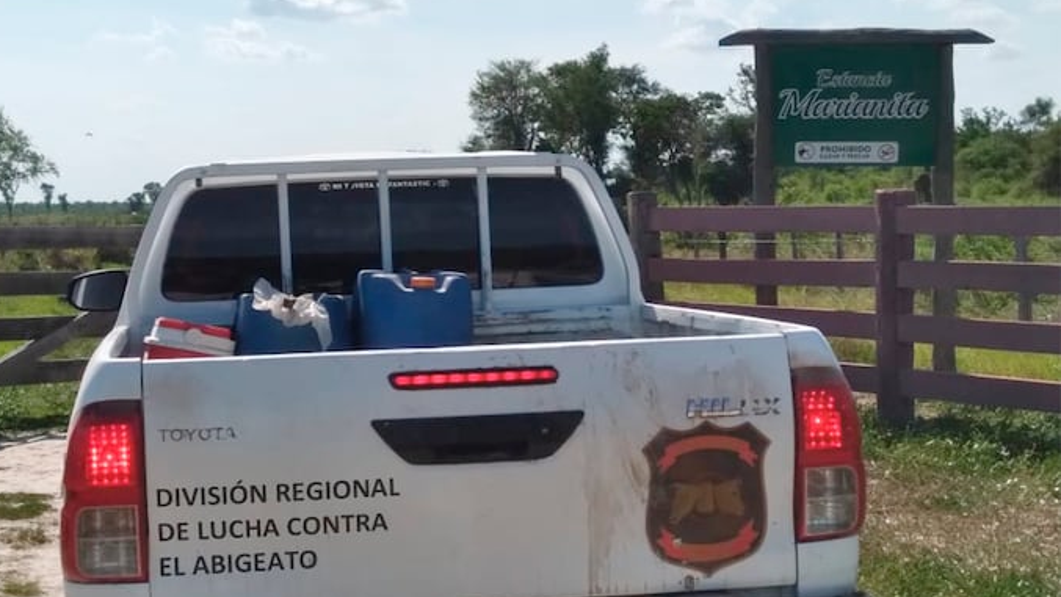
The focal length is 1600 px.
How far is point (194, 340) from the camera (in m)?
4.93
